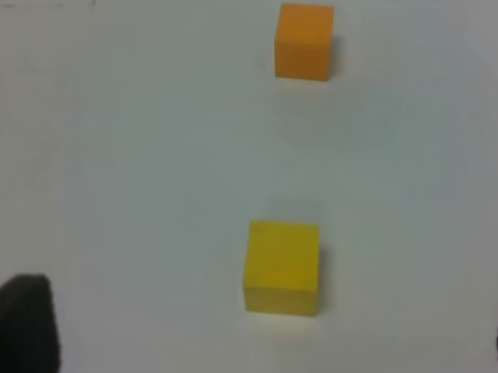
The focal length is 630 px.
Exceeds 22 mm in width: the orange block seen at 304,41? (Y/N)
Y
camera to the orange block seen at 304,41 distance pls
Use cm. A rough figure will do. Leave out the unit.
37
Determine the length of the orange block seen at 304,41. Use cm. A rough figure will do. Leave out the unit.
5
